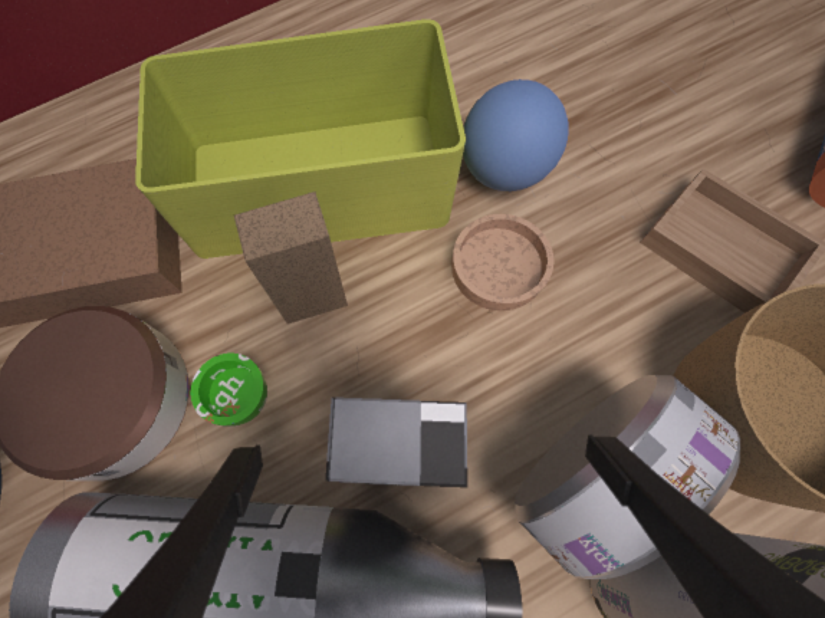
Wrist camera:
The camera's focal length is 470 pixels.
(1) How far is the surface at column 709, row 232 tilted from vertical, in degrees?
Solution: 90°
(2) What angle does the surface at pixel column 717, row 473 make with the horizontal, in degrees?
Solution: 12°
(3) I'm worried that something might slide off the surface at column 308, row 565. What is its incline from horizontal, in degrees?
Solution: 23°
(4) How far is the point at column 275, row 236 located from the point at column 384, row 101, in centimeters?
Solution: 15 centimeters
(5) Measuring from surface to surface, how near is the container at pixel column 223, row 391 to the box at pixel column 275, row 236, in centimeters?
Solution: 3 centimeters
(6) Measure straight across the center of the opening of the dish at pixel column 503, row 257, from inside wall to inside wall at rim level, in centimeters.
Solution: 5 centimeters
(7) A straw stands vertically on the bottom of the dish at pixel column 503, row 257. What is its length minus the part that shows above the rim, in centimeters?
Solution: 1 centimeter
